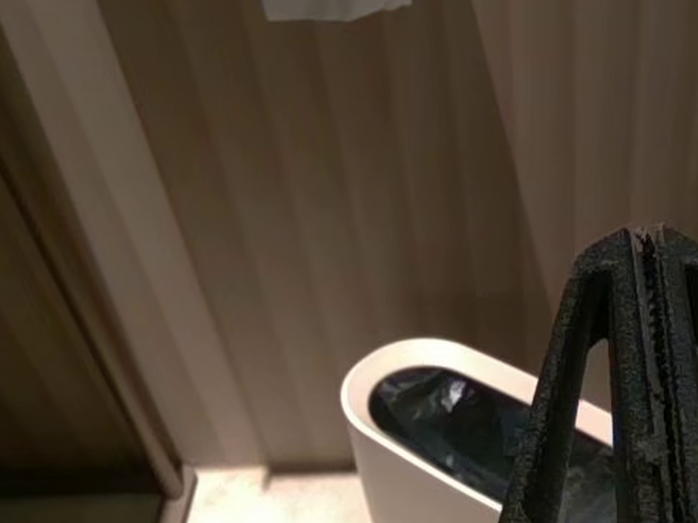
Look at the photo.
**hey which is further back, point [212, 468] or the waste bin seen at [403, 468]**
point [212, 468]

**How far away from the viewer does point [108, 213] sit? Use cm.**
90.1

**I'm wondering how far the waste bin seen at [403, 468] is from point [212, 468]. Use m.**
0.465

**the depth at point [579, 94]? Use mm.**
749

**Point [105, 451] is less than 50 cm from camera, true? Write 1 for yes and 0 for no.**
0

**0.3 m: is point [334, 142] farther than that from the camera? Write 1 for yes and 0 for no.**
1

